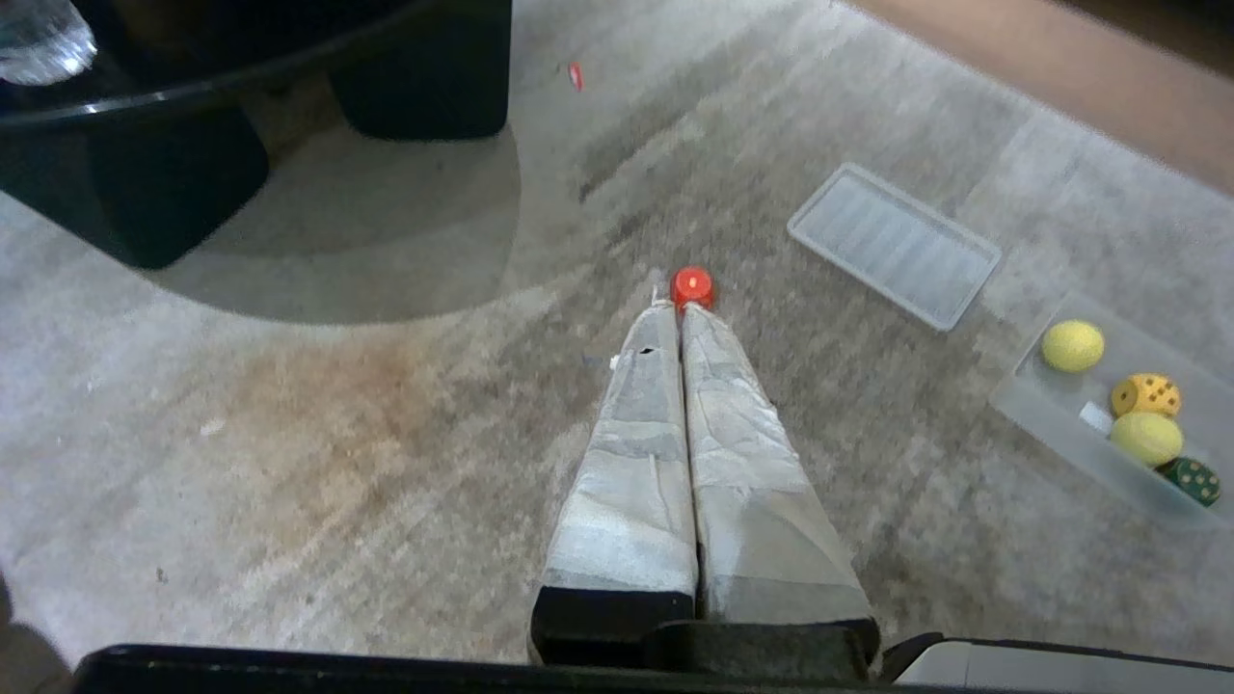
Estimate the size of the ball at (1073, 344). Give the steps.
Actual span ≈ 6.6 cm
Endpoints: (1073, 320), (1073, 372)
Span in the image = 372 − 320 = 52 px
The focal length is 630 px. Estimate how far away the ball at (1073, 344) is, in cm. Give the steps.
Distance = focal length × actual span / span in the image = 630 × 6.6 / 52 = 80.0 cm
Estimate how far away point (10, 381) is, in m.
0.772
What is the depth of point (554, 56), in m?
1.093
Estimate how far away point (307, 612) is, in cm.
66.0
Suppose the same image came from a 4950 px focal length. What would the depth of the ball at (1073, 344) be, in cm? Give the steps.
Distance = focal length × actual span / span in the image = 4950 × 6.6 / 52 = 628.3 cm
